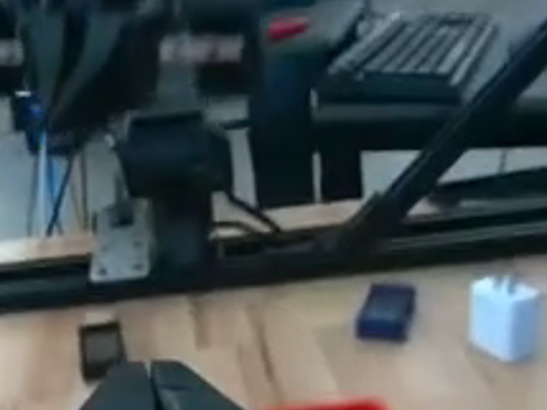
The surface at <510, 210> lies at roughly 0.789 metres from the camera.
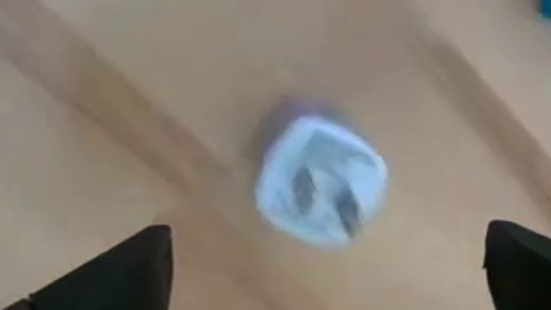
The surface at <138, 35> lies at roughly 0.168 metres from the camera.
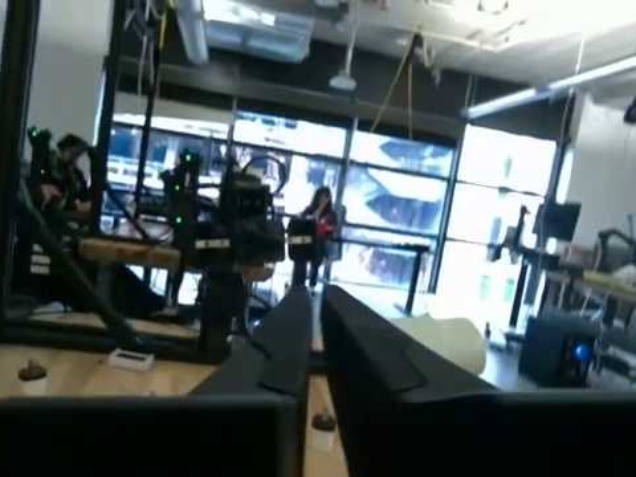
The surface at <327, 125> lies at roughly 4.341 metres from the camera.
